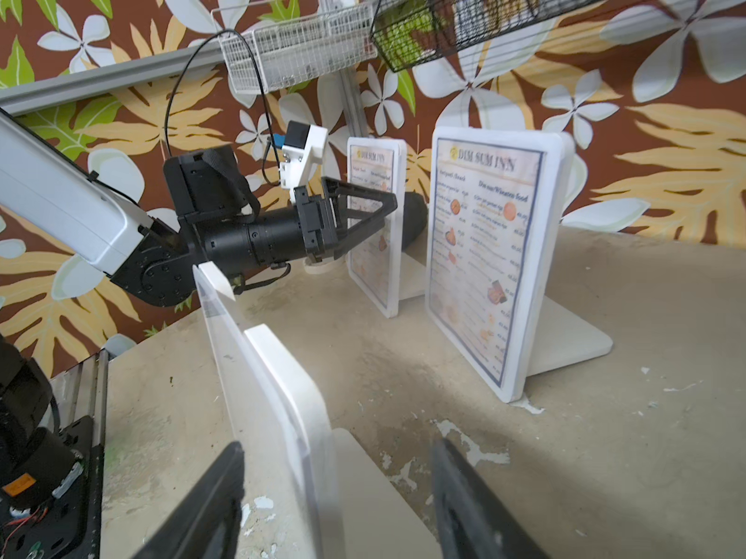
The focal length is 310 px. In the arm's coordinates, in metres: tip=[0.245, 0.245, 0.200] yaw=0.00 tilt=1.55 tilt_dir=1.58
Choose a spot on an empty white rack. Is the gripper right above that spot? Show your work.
Empty white rack: at (278, 387)
Where the gripper would land: (338, 457)
Gap right in the image: about -0.013 m
Gap up in the image: about 0.010 m
Image right, in the arm's axes = (cos(yaw), sin(yaw)) = (cos(0.00), sin(0.00)) = (1.000, 0.000)
Image up, in the arm's axes = (-sin(yaw), cos(yaw)) = (0.000, 1.000)
Move = gap right * image right + gap up * image up = -0.013 * (1.000, 0.000) + 0.010 * (0.000, 1.000) = (-0.013, 0.010) m
Goal = tip + move = (0.245, 0.245) + (-0.013, 0.010) = (0.232, 0.255) m
Distance to move = sqrt((-0.013)^2 + 0.010^2) = 0.016 m
Lined up (within 0.02 m)? 0.016 < 0.02, so yes
